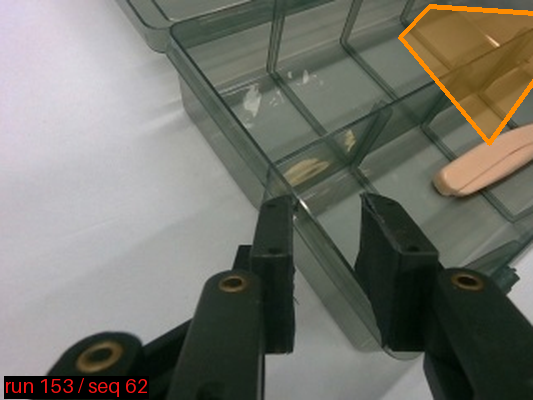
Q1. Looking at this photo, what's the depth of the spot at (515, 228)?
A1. Roughly 152 mm.

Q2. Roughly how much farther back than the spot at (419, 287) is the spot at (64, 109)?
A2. Roughly 94 mm.

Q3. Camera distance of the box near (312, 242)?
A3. Roughly 91 mm.

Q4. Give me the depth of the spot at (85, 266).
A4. Roughly 134 mm.

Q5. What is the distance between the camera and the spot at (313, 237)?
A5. Roughly 90 mm.

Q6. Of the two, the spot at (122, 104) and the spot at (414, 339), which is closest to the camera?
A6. The spot at (414, 339).

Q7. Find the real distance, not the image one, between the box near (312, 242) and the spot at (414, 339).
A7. Roughly 32 mm.

